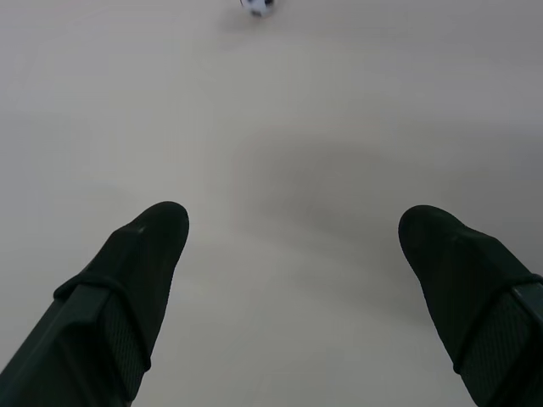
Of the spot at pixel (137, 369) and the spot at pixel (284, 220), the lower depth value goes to the spot at pixel (137, 369).
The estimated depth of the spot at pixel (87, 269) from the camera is 6.5 centimeters.
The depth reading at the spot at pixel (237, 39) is 19.8 centimeters.
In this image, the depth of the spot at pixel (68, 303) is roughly 6.0 centimeters.
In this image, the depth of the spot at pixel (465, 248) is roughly 7.2 centimeters.
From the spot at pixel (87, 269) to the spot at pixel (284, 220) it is 8.6 centimeters.
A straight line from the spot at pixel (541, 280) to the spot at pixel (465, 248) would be 1.4 centimeters long.
